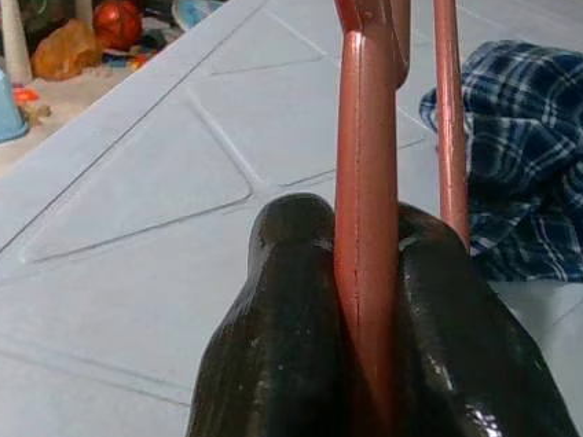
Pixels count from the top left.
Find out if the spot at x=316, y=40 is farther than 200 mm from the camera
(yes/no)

yes

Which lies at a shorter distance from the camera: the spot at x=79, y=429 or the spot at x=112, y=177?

the spot at x=79, y=429

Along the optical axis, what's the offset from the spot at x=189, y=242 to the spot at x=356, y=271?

about -140 mm

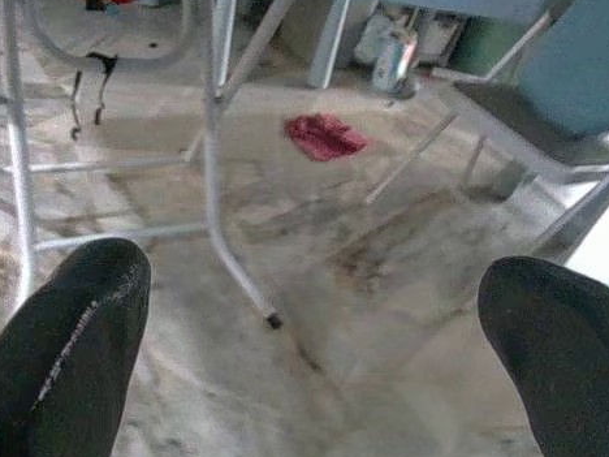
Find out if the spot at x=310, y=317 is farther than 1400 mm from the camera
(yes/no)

no

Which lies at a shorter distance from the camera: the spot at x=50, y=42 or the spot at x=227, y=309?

the spot at x=50, y=42

